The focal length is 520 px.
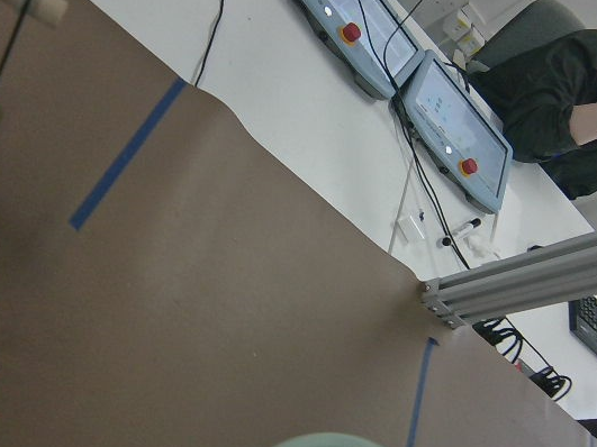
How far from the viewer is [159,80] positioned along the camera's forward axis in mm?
481

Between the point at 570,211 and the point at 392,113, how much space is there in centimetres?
68.7

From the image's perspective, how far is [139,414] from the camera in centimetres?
36.5

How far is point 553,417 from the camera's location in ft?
2.443

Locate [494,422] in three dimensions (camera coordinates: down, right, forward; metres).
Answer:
(0.247, 0.242, 0.641)

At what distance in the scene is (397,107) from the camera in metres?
0.939

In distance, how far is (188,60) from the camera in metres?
0.657

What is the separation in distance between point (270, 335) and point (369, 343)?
12.9 cm

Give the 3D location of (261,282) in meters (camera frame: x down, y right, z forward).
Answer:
(0.054, -0.034, 0.477)

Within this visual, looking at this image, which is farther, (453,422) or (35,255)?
(453,422)

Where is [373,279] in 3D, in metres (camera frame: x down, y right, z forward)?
(0.062, 0.084, 0.582)

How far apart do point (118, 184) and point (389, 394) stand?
0.338 metres

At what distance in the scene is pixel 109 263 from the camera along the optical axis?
0.389 meters

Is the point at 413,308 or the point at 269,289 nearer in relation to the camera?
the point at 269,289

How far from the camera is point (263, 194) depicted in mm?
517

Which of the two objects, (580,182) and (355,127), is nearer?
(355,127)

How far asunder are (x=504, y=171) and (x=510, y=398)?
55.0 centimetres

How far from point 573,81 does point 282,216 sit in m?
0.992

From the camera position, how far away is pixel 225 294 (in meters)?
0.447

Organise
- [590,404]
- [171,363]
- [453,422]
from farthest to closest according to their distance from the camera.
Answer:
[590,404]
[453,422]
[171,363]

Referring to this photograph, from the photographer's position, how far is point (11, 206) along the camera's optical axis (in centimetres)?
35.7

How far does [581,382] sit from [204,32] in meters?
0.980

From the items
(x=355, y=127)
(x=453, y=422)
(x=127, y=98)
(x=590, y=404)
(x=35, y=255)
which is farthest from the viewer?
(x=590, y=404)
